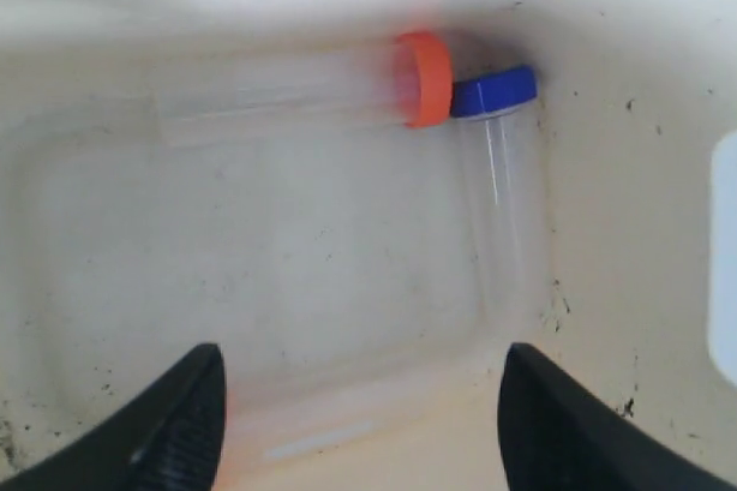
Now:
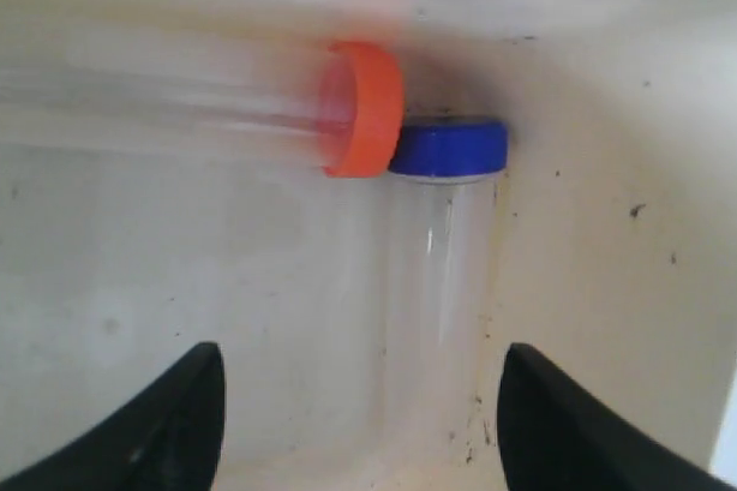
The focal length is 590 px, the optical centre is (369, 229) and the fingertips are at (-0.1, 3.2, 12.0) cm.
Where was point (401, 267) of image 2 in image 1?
[475, 188]
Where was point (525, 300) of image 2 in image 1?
[573, 196]
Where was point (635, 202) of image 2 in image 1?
[627, 98]
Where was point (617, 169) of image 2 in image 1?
[614, 79]
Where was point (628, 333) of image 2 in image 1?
[646, 196]
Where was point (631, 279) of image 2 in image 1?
[640, 155]
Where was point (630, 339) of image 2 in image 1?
[648, 199]
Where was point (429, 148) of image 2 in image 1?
[477, 94]
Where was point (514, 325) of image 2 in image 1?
[570, 220]
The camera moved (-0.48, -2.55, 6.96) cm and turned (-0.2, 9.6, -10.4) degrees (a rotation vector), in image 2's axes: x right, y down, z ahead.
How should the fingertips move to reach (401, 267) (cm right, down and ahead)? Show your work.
Match in image 1: (475, 188)
Lens distortion: small
With the camera's turn undone = (475, 188) rotated by (0.2, -9.6, 10.4) degrees = (381, 197)
Parallax in y = 197 - 267 = -70 px
Pixels from centre = 197 - 229 = -32 px
Depth = (focal length × move down - pixels from centre × move ahead) / parallax = (590 × (-2.55) - (-32) × 6.96) / (-70) = (-1504.5 - (-222.72)) / (-70) = -1281.78 / (-70) = 18.3 cm
Right of the camera = (x - centre x) × depth / focal length = (401 - 369) × 18.3 / 590 = 1.0 cm
Down from the camera = (y - centre y) × depth / focal length = (267 - 229) × 18.3 / 590 = 1.2 cm
From the fingertips = (right, down, depth) - fingertips = (1.0, 1.2, 18.3) - (-0.1, 3.2, 12.0) = (1.1, -2.0, 6.3) cm
Would the fingertips close on that exact spot? no
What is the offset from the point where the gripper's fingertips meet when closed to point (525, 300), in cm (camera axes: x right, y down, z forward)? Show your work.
Match in image 1: (573, 196)
Lens distortion: small
With the camera's turn undone = (573, 196) rotated by (0.2, -9.6, 10.4) degrees = (471, 222)
Parallax in y = 222 - 300 = -78 px
Pixels from centre = 222 - 229 = -7 px
Depth = (focal length × move down - pixels from centre × move ahead) / parallax = (590 × (-2.55) - (-7) × 6.96) / (-78) = (-1504.5 - (-48.72)) / (-78) = -1455.78 / (-78) = 18.7 cm
Right of the camera = (x - centre x) × depth / focal length = (525 - 369) × 18.7 / 590 = 4.9 cm
Down from the camera = (y - centre y) × depth / focal length = (300 - 229) × 18.7 / 590 = 2.3 cm
From the fingertips = (right, down, depth) - fingertips = (4.9, 2.3, 18.7) - (-0.1, 3.2, 12.0) = (5.0, -0.9, 6.7) cm
Would the fingertips close on that exact spot? no
